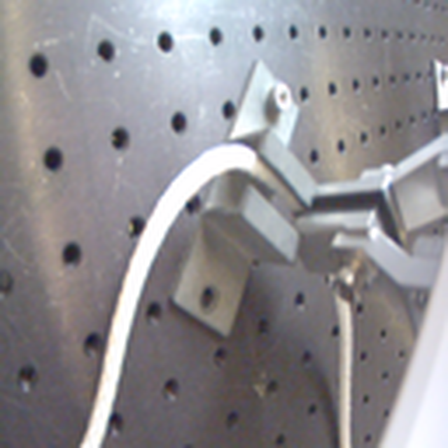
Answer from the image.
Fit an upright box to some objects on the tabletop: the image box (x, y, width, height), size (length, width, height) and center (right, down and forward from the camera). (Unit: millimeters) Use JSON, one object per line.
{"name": "gray metal bracket", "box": [175, 175, 123, 161], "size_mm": [40, 29, 28], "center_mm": [5, 11, 136]}
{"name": "gray metal bracket", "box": [228, 63, 90, 143], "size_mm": [43, 29, 28], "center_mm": [23, -29, 149]}

